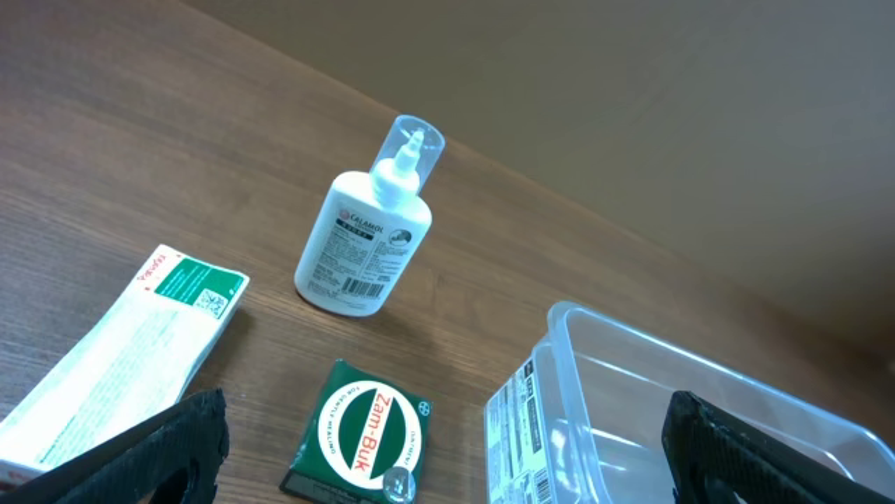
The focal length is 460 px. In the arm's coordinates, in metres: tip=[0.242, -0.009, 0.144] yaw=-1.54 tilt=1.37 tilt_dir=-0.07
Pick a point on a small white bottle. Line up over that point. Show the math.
Small white bottle: at (374, 219)
Going straight down, the gripper lands: below the image
Offset right in the image ≈ -0.009 m
Offset up in the image ≈ 0.160 m
Image right, in the arm's axes = (cos(yaw), sin(yaw)) = (cos(-1.54), sin(-1.54)) = (0.031, -1.000)
Image up, in the arm's axes = (-sin(yaw), cos(yaw)) = (1.000, 0.031)
Move = offset right × image right + offset up × image up = -0.009 × (0.031, -1.000) + 0.160 × (1.000, 0.031) = (0.160, 0.014) m
Goal = tip + move = (0.242, -0.009) + (0.160, 0.014) = (0.402, 0.005) m
Distance to move = √(0.160² + 0.014²) = 0.161 m
Lined up already (within 0.02 m)? 0.161 ≥ 0.02, so no
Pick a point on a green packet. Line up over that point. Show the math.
Green packet: at (368, 426)
Going straight down, the gripper lands: below the image
Offset right in the image ≈ 0.024 m
Offset up in the image ≈ 0.072 m
Image right, in the arm's axes = (cos(yaw), sin(yaw)) = (cos(-1.54), sin(-1.54)) = (0.031, -1.000)
Image up, in the arm's axes = (-sin(yaw), cos(yaw)) = (1.000, 0.031)
Move = offset right × image right + offset up × image up = 0.024 × (0.031, -1.000) + 0.072 × (1.000, 0.031) = (0.073, -0.022) m
Goal = tip + move = (0.242, -0.009) + (0.073, -0.022) = (0.315, -0.031) m
Distance to move = √(0.073² + (-0.022)²) = 0.076 m
Lined up already (within 0.02 m)? 0.076 ≥ 0.02, so no
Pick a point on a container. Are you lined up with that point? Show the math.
Container: at (579, 406)
Going straight down, the gripper lands: below the image
Offset right in the image ≈ 0.109 m
Offset up in the image ≈ 0.074 m
Image right, in the arm's axes = (cos(yaw), sin(yaw)) = (cos(-1.54), sin(-1.54)) = (0.031, -1.000)
Image up, in the arm's axes = (-sin(yaw), cos(yaw)) = (1.000, 0.031)
Move = offset right × image right + offset up × image up = 0.109 × (0.031, -1.000) + 0.074 × (1.000, 0.031) = (0.077, -0.107) m
Goal = tip + move = (0.242, -0.009) + (0.077, -0.107) = (0.319, -0.116) m
Distance to move = √(0.077² + (-0.107)²) = 0.132 m
Lined up (within 0.02 m)? 0.132 ≥ 0.02, so no
